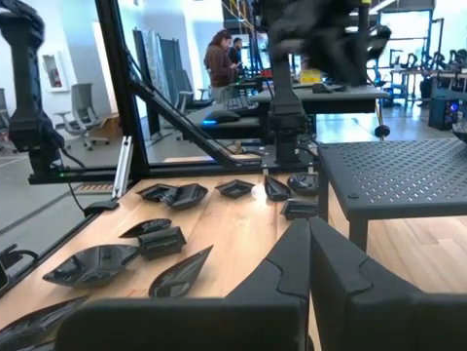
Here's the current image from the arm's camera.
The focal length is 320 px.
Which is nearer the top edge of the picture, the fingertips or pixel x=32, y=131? Pixel x=32, y=131 is nearer the top of the picture than the fingertips.
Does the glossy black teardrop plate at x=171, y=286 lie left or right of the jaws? Measured against the claw, the glossy black teardrop plate at x=171, y=286 lies left.
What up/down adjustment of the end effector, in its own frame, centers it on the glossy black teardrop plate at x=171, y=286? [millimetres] The up/down offset of the glossy black teardrop plate at x=171, y=286 from the tool axis, in the gripper's own frame, is 190 millimetres down.
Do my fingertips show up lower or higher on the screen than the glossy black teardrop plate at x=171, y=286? In the picture, the fingertips appear higher than the glossy black teardrop plate at x=171, y=286.
